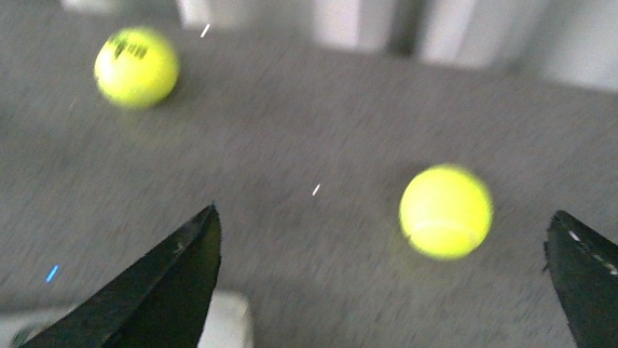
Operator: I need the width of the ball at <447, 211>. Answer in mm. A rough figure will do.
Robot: 65mm
